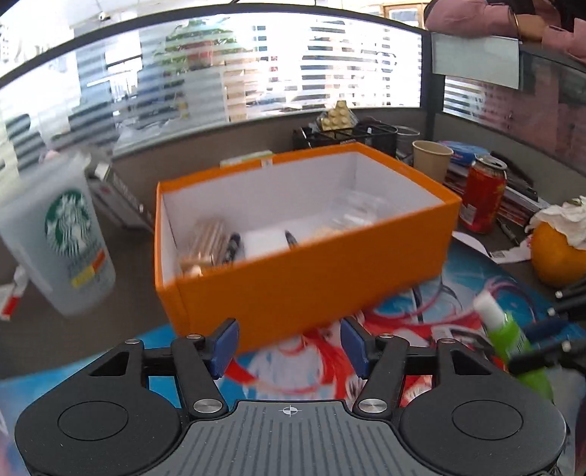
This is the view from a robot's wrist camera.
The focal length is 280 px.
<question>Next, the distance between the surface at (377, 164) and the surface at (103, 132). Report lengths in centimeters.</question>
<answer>41.0</answer>
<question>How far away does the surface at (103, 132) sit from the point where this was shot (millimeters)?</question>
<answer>341</answer>
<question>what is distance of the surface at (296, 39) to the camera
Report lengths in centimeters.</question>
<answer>40.9</answer>
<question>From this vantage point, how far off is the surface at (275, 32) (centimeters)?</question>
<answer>38.6</answer>
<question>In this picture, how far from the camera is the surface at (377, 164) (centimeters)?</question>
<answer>36.0</answer>
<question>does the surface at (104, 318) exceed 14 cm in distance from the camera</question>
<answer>yep</answer>
